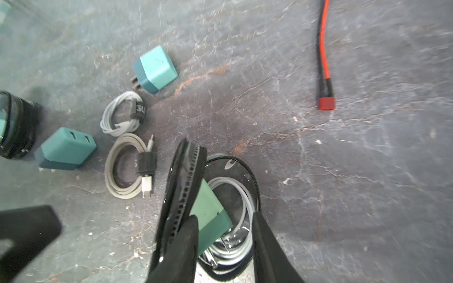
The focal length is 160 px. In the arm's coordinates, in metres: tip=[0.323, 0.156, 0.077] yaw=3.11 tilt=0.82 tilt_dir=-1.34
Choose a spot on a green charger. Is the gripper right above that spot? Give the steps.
Green charger: at (208, 202)
Spot straight below the gripper: (241, 214)
Error right in the picture ≈ -0.022 m
Error up in the picture ≈ 0.010 m
Picture right, in the arm's axes = (cos(yaw), sin(yaw)) = (cos(3.11), sin(3.11)) = (-1.000, 0.032)
Picture up, in the arm's axes = (-sin(yaw), cos(yaw)) = (-0.032, -1.000)
Move = error right × picture right + error up × picture up = -0.022 × (-1.000, 0.032) + 0.010 × (-0.032, -1.000) = (0.022, -0.011) m
Goal = tip + move = (0.323, 0.156) + (0.022, -0.011) = (0.345, 0.145) m
Length of the move = √(0.022² + (-0.011)²) = 0.025 m
Lined up (within 0.02 m)? 0.025 ≥ 0.02, so no
